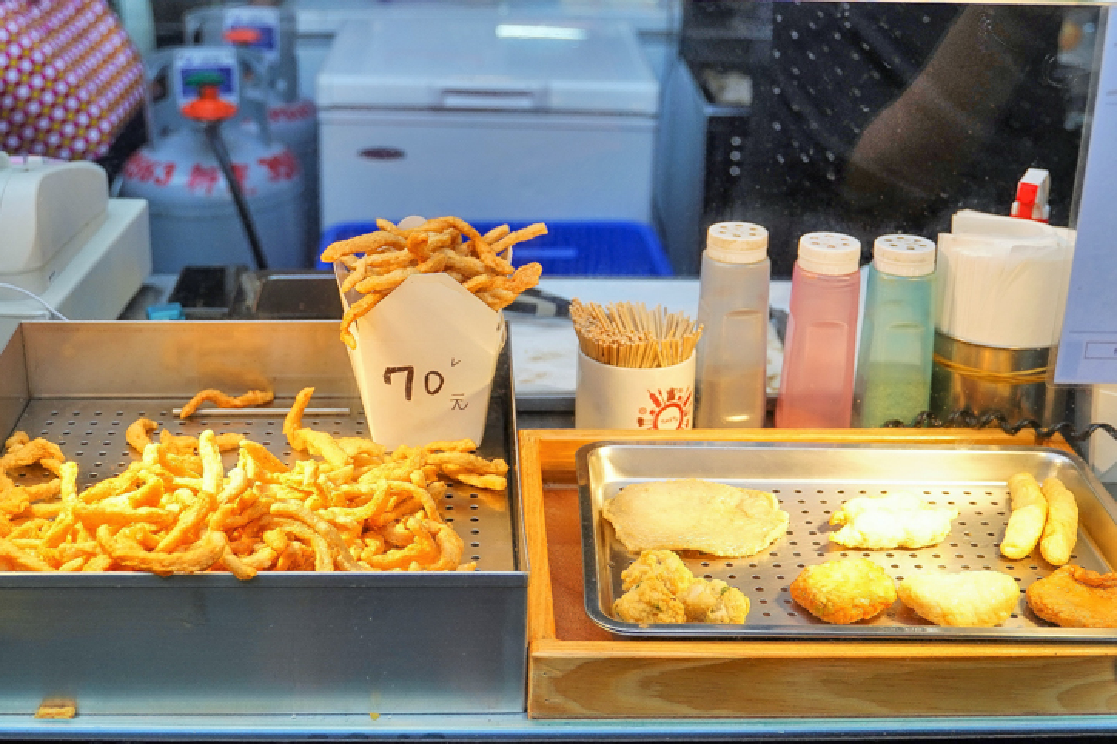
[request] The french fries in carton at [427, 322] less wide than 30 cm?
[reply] Yes.
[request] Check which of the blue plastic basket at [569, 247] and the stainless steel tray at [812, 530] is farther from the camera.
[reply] The blue plastic basket.
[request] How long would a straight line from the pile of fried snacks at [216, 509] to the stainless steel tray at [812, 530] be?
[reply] 39.7 cm.
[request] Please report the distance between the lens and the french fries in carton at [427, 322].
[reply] 122.9 cm.
